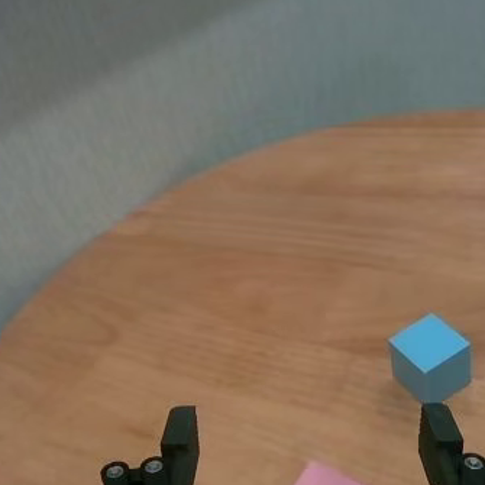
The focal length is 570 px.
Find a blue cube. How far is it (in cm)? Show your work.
Pixel: (432, 361)
Endpoints: (410, 326), (454, 393)
Size in the image = √((454 - 410)² + (393 - 326)²) = 80 px
Physical size ≈ 4.1 cm
Distance = focal length · physical size / size in the image = 570 · 4.1 / 80 = 29.2 cm
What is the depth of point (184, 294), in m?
0.420
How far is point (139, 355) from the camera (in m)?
0.382
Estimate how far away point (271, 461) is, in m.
0.296
